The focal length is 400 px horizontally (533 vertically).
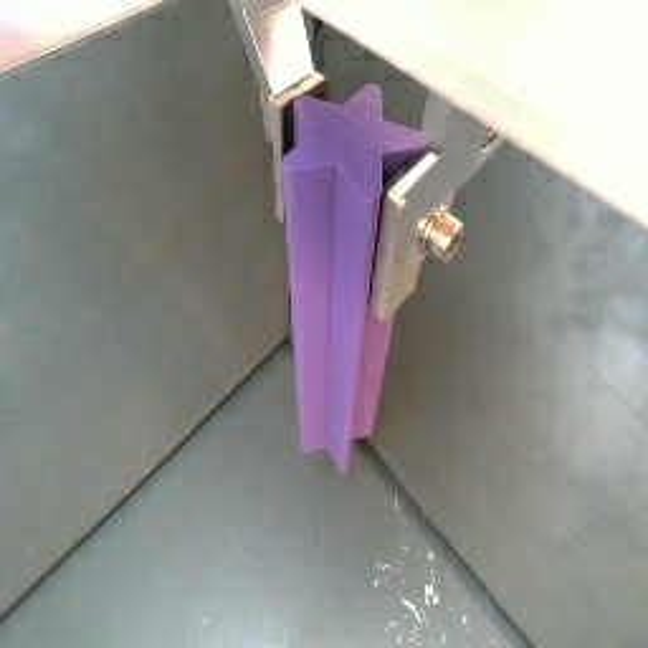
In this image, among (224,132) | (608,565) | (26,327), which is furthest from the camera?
(224,132)

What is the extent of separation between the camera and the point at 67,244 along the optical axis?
0.830 ft

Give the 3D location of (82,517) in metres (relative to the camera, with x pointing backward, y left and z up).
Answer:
(-0.269, 0.161, -0.098)

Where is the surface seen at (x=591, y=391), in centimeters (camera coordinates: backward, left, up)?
(-22.9, -16.0, -2.8)

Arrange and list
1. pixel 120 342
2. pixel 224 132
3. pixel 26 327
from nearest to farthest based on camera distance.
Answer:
pixel 26 327
pixel 120 342
pixel 224 132

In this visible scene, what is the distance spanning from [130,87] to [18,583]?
0.255 meters

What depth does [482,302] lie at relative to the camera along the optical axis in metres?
0.260

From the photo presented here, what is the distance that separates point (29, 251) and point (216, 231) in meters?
0.120

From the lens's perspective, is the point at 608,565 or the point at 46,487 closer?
the point at 608,565

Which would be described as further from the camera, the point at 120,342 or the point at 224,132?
the point at 224,132

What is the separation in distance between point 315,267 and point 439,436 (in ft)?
0.541

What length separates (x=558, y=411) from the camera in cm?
23.7

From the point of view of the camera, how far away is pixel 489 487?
0.255 meters

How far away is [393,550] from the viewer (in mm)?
276

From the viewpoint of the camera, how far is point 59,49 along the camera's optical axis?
9.64 inches

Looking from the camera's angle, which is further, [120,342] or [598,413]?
[120,342]

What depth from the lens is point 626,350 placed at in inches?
8.71

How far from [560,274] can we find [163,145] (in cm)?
27.0

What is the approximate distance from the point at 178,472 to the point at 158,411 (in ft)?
0.126

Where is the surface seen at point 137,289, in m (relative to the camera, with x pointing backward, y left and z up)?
(-0.277, 0.125, 0.020)

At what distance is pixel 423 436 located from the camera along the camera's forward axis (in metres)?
0.277

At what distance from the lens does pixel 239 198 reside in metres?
0.312

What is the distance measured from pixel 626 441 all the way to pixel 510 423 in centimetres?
5.9
